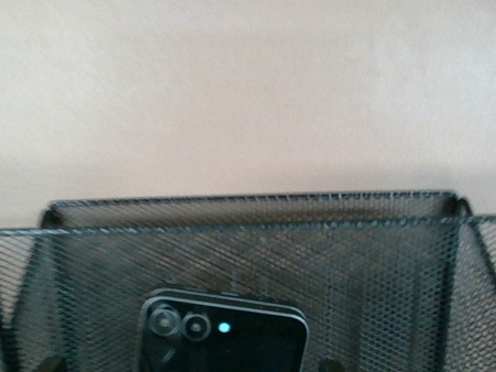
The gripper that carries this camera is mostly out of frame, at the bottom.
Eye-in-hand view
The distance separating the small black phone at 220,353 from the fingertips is 0.7 inches.
